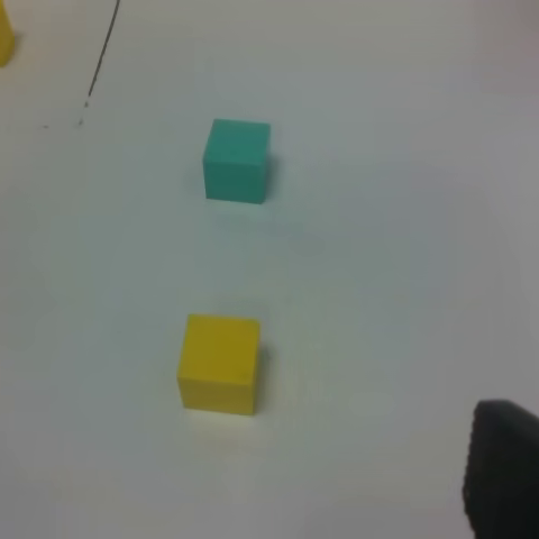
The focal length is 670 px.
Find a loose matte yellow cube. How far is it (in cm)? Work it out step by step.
Pixel: (219, 362)
Endpoints: (215, 412), (221, 316)
Size in pixels = sqrt((221 - 215)^2 + (412 - 316)^2) = 96 px
Actual size ≈ 4.8 cm
Depth = focal length * actual size / size in pixels = 670 * 4.8 / 96 = 33.5 cm
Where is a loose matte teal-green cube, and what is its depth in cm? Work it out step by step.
Pixel: (236, 161)
Endpoints: (234, 201), (238, 120)
Size in pixels = sqrt((238 - 234)^2 + (201 - 120)^2) = 81 px
Actual size ≈ 5.0 cm
Depth = focal length * actual size / size in pixels = 670 * 5.0 / 81 = 41.4 cm
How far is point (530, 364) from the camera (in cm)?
34.7
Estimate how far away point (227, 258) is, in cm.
40.4
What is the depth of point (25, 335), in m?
0.382
